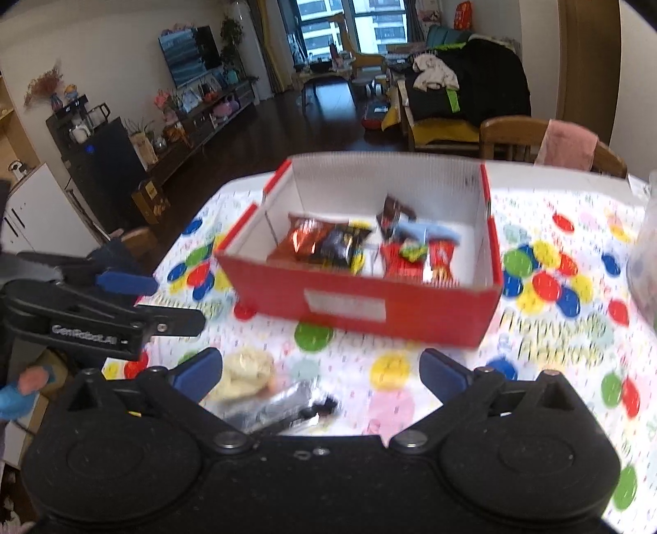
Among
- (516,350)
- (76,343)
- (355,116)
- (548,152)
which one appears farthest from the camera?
(355,116)

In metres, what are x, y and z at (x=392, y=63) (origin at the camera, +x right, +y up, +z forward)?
(0.597, 1.857, 2.101)

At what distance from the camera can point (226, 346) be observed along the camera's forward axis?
36.1 centimetres

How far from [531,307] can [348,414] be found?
0.246m

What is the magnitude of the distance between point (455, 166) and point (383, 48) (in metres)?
4.594

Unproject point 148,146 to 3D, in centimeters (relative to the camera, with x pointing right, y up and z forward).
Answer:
(-148.3, 112.6, 211.6)

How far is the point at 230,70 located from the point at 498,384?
465.6 cm

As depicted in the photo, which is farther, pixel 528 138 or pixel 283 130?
pixel 283 130

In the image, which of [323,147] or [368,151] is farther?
[323,147]

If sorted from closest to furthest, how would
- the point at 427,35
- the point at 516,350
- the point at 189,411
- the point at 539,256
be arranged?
the point at 189,411 → the point at 516,350 → the point at 539,256 → the point at 427,35

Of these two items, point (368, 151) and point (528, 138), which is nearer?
point (528, 138)

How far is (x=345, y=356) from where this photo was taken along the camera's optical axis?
0.322 meters

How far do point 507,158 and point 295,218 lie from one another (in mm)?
658

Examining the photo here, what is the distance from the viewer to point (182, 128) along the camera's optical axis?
254.8 centimetres

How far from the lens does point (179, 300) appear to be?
43.3cm

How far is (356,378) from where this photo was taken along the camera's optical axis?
0.303 metres

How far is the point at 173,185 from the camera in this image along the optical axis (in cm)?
255.8

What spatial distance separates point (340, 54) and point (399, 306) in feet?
13.539

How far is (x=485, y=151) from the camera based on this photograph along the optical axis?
2.251 ft

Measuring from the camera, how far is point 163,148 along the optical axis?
2.374 m

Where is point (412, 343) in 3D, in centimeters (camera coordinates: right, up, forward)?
(9.7, -6.8, 31.5)

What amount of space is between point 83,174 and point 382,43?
422.9 cm

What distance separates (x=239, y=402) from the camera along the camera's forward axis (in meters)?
0.264
